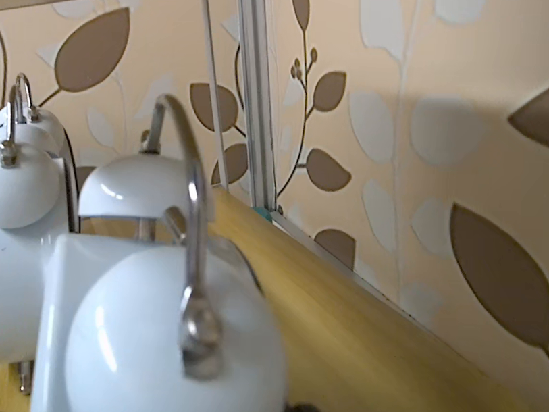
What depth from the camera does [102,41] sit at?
0.64m

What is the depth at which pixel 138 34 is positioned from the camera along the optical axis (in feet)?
2.17

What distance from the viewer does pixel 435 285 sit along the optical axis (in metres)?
0.51

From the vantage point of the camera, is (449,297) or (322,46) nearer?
(449,297)

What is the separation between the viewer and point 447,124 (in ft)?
1.46

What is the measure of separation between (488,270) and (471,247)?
0.070ft

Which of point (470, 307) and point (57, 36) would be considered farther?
point (57, 36)

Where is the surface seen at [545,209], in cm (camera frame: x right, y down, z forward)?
(17.8, 0.1, 38.5)

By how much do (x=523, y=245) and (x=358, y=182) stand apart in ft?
0.65

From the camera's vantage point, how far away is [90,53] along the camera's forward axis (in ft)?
2.09

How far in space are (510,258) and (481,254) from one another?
0.088 ft

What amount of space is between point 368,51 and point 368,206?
0.16 metres

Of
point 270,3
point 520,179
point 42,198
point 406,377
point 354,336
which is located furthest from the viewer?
point 270,3

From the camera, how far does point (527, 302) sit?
16.49 inches

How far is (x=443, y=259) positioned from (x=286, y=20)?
35.4cm

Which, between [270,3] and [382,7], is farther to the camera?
[270,3]

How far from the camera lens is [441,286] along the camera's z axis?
49.6 cm

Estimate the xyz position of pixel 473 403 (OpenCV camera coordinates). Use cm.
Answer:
(6.6, 6.6, 19.4)

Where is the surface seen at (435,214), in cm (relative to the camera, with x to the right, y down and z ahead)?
(13.9, 0.6, 48.4)

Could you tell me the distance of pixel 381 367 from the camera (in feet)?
0.68

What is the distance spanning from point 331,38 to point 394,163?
15.9 cm

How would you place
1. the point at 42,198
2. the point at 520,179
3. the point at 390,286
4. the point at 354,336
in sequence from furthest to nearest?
the point at 390,286 → the point at 520,179 → the point at 354,336 → the point at 42,198

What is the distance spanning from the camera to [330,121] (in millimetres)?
607
